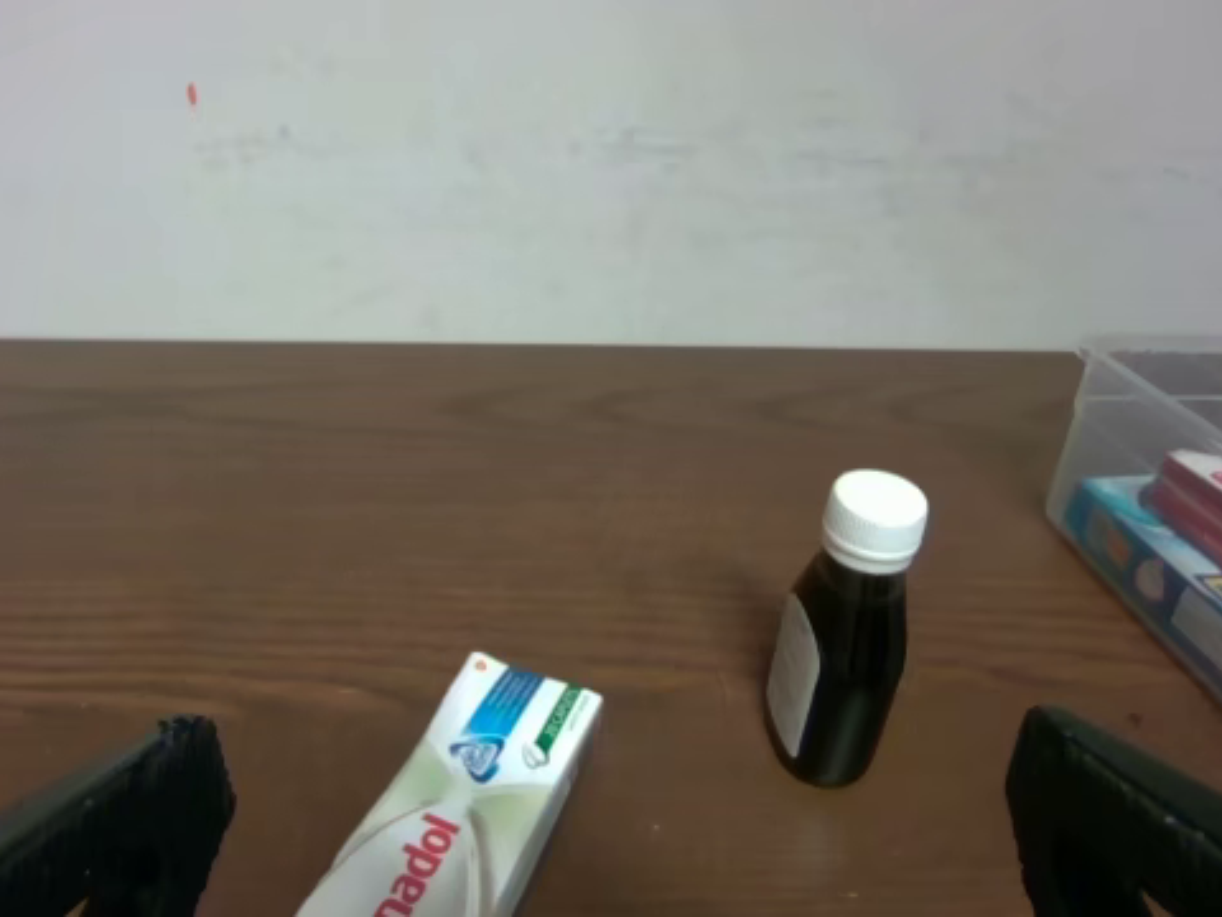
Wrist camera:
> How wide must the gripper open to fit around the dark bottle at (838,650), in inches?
1.6 in, roughly.
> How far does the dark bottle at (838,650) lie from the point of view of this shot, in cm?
About 26.6 cm from the camera.
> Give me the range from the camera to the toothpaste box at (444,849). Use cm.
The depth is 23.4 cm.
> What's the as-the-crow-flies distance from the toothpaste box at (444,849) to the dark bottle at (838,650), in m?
0.134 m or so.
